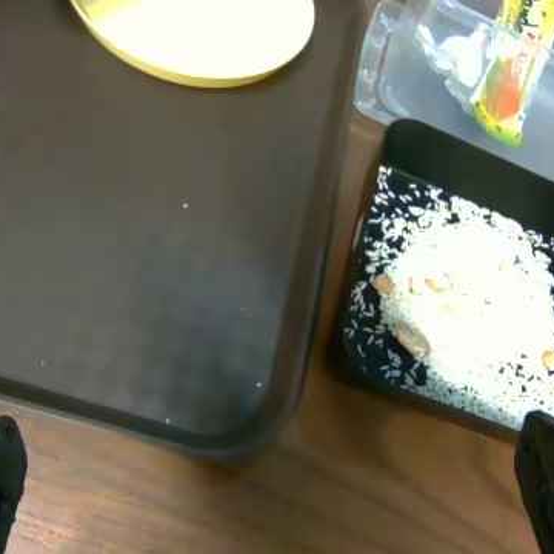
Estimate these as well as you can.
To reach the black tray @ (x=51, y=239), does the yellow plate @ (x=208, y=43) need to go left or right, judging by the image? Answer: Left
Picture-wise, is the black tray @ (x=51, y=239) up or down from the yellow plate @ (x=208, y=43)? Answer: Down
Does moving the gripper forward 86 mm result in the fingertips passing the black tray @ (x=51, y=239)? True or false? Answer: False
